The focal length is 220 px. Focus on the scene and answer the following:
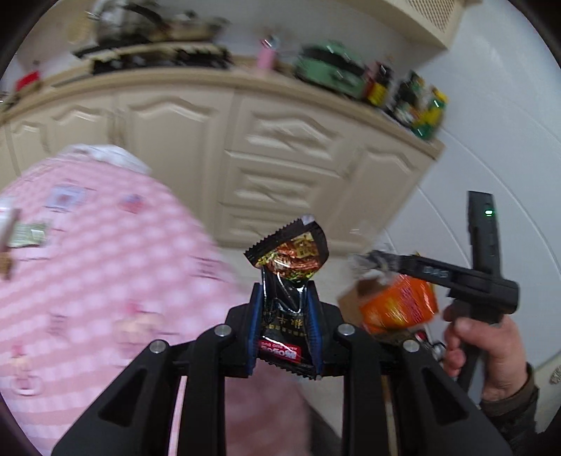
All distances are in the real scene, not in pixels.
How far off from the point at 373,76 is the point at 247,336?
1.075 m

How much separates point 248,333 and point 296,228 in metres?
0.062

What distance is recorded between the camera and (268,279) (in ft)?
0.386

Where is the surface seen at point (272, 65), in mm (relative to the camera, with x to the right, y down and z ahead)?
(-45, -761, 753)

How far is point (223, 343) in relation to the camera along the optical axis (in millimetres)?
69

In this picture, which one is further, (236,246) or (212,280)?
(236,246)

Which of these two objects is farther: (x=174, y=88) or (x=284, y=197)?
(x=284, y=197)

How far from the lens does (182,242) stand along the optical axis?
18.3cm

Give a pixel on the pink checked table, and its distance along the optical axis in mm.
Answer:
[105,263], 142 mm

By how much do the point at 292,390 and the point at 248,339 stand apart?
0.306 ft

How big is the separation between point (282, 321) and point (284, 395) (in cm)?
7.1

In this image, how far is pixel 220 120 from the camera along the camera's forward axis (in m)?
0.567

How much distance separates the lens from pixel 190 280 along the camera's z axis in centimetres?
16.2

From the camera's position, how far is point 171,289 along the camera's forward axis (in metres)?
0.152

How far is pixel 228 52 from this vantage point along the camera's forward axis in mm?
610

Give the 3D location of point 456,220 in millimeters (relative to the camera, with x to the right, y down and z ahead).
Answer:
(678, -56, 641)

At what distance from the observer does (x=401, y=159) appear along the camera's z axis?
73.8 centimetres

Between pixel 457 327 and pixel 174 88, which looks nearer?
pixel 457 327

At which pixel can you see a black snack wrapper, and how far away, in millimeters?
[288, 259], 119 millimeters
